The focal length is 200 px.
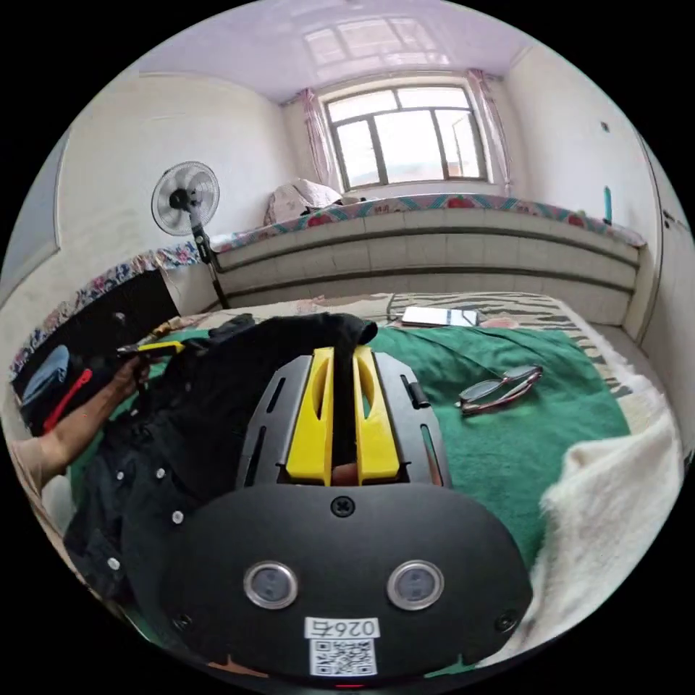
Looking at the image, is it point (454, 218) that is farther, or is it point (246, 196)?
point (246, 196)

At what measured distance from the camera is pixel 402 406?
3.11 inches

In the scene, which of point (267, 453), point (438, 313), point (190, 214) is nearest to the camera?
point (267, 453)

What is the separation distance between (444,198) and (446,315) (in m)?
0.88

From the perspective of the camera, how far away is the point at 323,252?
1.22 meters

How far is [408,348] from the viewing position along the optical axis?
1.179 feet

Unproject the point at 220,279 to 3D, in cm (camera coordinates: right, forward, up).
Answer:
(-112.6, 150.4, 61.3)

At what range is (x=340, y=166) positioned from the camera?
2404 mm

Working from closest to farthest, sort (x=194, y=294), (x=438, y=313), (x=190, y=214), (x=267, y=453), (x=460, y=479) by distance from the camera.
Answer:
1. (x=267, y=453)
2. (x=460, y=479)
3. (x=438, y=313)
4. (x=190, y=214)
5. (x=194, y=294)

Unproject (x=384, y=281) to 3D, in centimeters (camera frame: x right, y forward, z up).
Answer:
(22.5, 122.6, 43.0)

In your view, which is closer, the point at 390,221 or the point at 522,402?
the point at 522,402

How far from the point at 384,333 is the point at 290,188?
2474 millimetres

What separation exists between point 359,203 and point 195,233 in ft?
3.50

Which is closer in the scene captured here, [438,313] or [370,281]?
[438,313]

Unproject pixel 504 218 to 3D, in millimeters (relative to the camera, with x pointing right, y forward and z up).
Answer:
(875, 792, 736)

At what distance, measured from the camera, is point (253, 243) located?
4.164 feet

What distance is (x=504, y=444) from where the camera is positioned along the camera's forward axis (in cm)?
19.1

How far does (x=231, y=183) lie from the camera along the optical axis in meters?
1.45

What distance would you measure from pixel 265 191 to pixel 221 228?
929 mm

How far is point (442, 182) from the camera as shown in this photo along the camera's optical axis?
2.07m

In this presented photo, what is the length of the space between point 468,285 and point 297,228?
3.723 feet

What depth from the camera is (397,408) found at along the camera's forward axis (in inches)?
3.09

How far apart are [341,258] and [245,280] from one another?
83.4 cm
